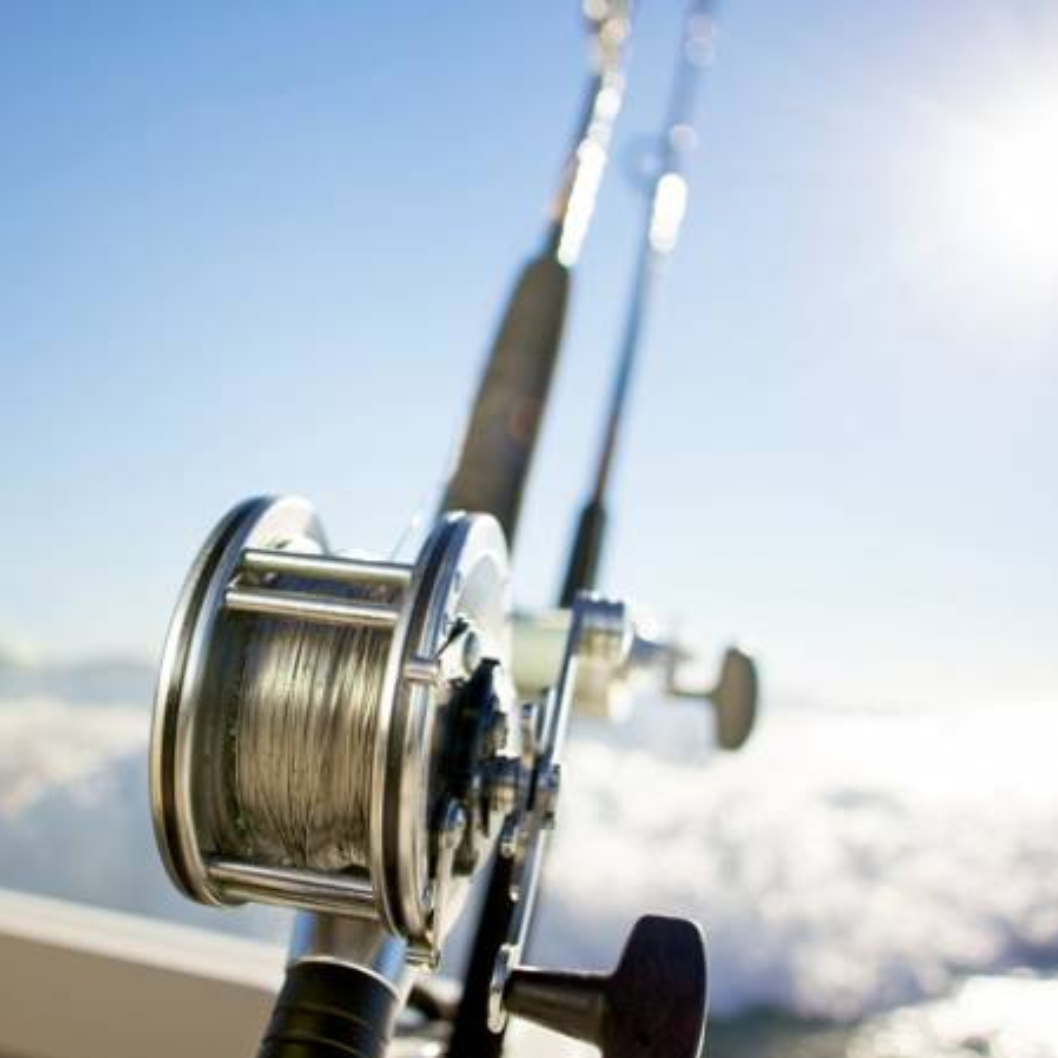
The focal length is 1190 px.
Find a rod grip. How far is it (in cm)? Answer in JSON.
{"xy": [512, 397], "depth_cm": 50.5}
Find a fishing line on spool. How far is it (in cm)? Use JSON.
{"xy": [305, 736], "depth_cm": 29.2}
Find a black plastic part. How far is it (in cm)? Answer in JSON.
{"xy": [632, 1021], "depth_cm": 26.4}
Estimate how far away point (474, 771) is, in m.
0.296
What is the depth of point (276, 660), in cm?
29.9
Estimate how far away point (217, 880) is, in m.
0.297
